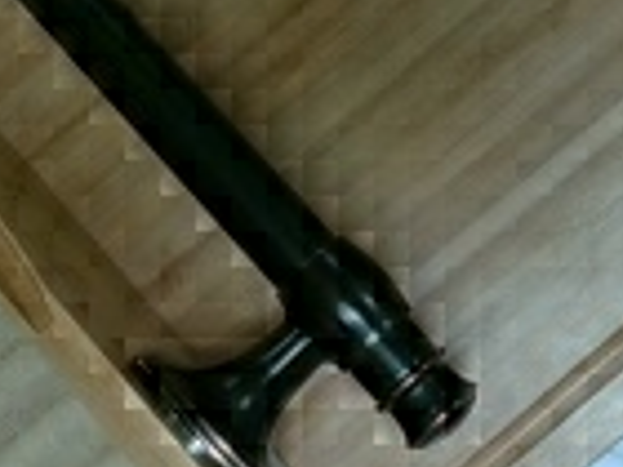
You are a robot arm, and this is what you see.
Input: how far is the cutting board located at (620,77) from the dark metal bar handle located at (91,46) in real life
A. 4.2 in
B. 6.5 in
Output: B.
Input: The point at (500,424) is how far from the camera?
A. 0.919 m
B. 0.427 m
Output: B.
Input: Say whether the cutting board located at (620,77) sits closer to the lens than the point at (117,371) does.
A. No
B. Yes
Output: A.
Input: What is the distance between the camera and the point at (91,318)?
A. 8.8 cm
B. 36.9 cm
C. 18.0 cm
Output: B.
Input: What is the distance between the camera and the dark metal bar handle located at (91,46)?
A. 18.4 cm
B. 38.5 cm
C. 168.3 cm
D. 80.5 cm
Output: B.
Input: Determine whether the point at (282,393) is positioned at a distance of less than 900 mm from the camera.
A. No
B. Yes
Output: B.
